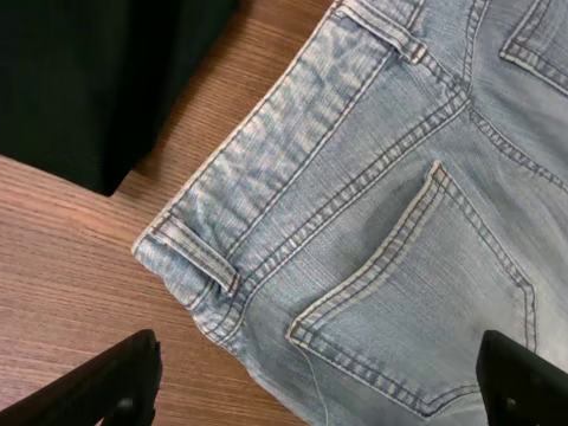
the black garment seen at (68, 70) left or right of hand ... left
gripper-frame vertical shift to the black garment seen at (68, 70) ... up 5.7 cm
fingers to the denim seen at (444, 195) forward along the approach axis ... 14.2 cm
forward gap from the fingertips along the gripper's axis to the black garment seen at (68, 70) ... 8.9 cm
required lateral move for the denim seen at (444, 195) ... right
